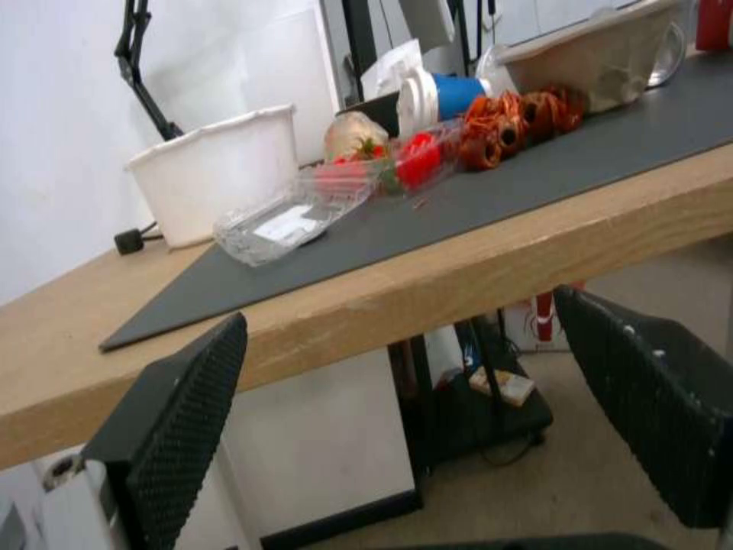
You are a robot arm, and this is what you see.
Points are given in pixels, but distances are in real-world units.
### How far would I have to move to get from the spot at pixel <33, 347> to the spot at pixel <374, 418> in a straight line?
approx. 75.8 centimetres

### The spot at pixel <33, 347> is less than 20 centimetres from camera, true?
no

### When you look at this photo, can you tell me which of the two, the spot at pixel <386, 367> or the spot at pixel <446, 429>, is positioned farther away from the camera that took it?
the spot at pixel <446, 429>

